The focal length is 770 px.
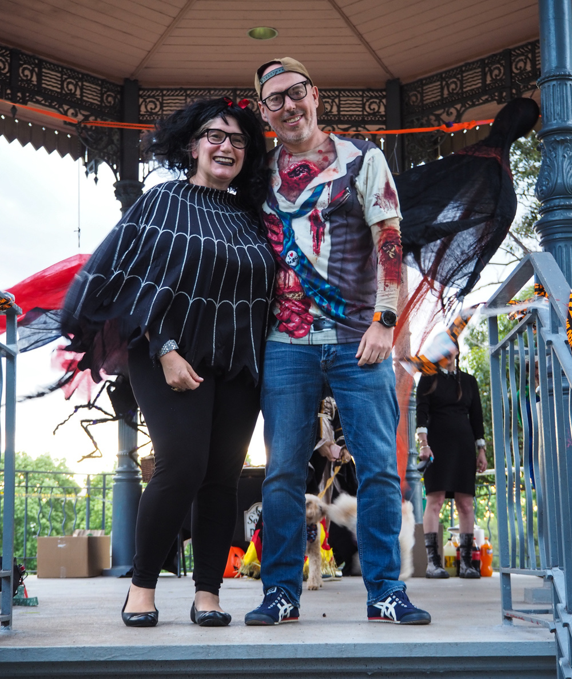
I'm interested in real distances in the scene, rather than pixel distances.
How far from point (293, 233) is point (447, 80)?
3877 millimetres

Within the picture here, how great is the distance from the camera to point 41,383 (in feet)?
10.9

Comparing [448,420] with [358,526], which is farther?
[448,420]

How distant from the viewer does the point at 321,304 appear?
258 cm

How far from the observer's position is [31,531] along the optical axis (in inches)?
323

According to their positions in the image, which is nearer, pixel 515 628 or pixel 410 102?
pixel 515 628

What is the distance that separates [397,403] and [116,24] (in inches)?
153

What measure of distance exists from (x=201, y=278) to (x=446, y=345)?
7.52 ft

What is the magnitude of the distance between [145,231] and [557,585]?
1671mm

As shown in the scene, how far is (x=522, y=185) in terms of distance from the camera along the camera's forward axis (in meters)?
13.0

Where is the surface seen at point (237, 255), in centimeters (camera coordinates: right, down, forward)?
(-16, -28, 255)

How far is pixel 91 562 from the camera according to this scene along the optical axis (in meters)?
6.32

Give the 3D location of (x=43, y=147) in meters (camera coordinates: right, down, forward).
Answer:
(-2.00, -1.58, 6.38)

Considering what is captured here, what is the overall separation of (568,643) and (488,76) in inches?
185

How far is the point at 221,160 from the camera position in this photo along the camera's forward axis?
2711 millimetres

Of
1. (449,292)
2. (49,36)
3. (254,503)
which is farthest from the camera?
(254,503)

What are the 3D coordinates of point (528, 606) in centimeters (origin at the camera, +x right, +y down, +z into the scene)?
(101, 111, 323)

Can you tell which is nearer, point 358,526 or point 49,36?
point 358,526

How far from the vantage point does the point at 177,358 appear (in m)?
2.42

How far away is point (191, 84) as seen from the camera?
20.4ft

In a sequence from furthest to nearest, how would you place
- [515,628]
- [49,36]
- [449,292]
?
[49,36], [449,292], [515,628]

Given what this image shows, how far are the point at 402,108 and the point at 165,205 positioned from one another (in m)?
4.03

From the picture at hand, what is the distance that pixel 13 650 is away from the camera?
6.75ft
